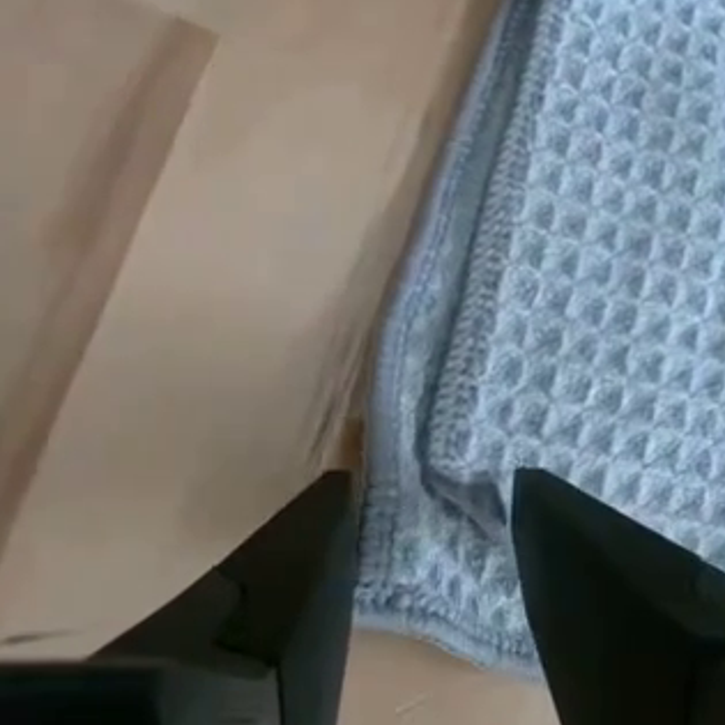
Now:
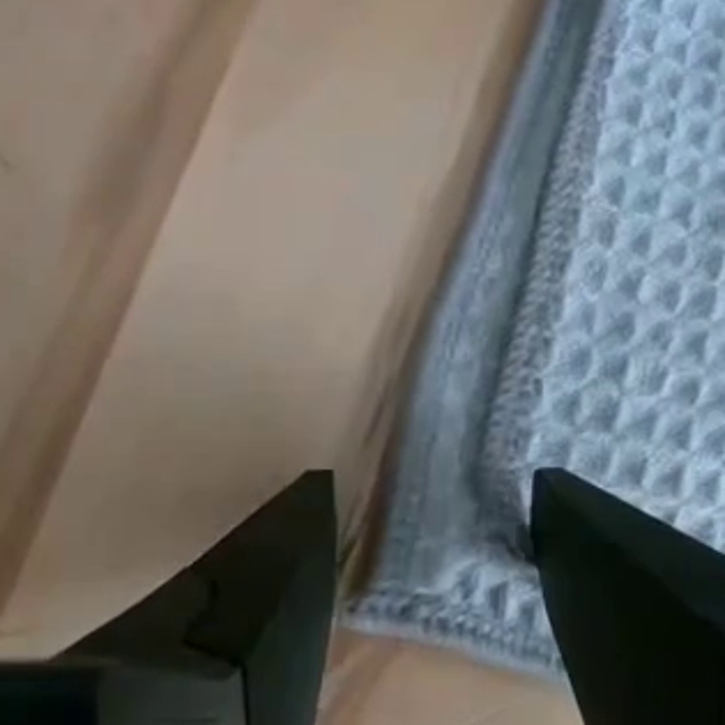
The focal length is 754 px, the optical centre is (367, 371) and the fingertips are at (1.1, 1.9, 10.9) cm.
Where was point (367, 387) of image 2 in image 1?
[317, 391]
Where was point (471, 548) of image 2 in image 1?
[433, 539]
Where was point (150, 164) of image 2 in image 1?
[118, 192]
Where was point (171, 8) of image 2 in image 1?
[140, 48]
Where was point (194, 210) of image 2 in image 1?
[159, 233]
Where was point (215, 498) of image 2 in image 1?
[185, 497]
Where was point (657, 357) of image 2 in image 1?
[582, 369]
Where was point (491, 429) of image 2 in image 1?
[433, 431]
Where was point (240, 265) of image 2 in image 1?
[202, 283]
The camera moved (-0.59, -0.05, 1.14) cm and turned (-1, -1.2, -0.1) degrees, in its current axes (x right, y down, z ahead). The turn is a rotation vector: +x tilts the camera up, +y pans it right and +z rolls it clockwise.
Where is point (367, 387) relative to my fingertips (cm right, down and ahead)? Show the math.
In image 1: (317, 391)
Lens distortion: small
Corrected for the turn = (317, 391) rotated by (1, 1.2, 0.1) degrees = (333, 378)
Parallax in x = 333 - 367 = -34 px
Pixels from centre = 333 - 367 = -34 px
Depth = (focal length · move right - pixels from centre · move ahead) / parallax = (754 · (-0.59) - (-34) · 1.14) / (-34) = (-444.86 - (-38.76)) / (-34) = -406.1 / (-34) = 11.9 cm
Right of the camera = (x - centre x) · depth / focal length = (367 - 367) · 11.9 / 754 = 0.0 cm
Down from the camera = (y - centre y) · depth / focal length = (387 - 371) · 11.9 / 754 = 0.3 cm
From the fingertips = (right, down, depth) - fingertips = (0.0, 0.3, 11.9) - (1.1, 1.9, 10.9) = (-1.1, -1.6, 1.0) cm
Would closing now pinch that exact spot? maybe
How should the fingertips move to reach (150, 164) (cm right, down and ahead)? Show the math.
In image 1: (118, 192)
Lens distortion: small
Corrected for the turn = (118, 192) rotated by (1, 1.2, 0.1) degrees = (135, 179)
Parallax in x = 135 - 150 = -15 px
Pixels from centre = 135 - 367 = -232 px
Depth = (focal length · move right - pixels from centre · move ahead) / parallax = (754 · (-0.59) - (-232) · 1.14) / (-15) = (-444.86 - (-264.48)) / (-15) = -180.38 / (-15) = 12.0 cm
Right of the camera = (x - centre x) · depth / focal length = (150 - 367) · 12.0 / 754 = -3.5 cm
Down from the camera = (y - centre y) · depth / focal length = (164 - 371) · 12.0 / 754 = -3.3 cm
From the fingertips = (right, down, depth) - fingertips = (-3.5, -3.3, 12.0) - (1.1, 1.9, 10.9) = (-4.6, -5.2, 1.1) cm
Would closing now pinch that exact spot? no
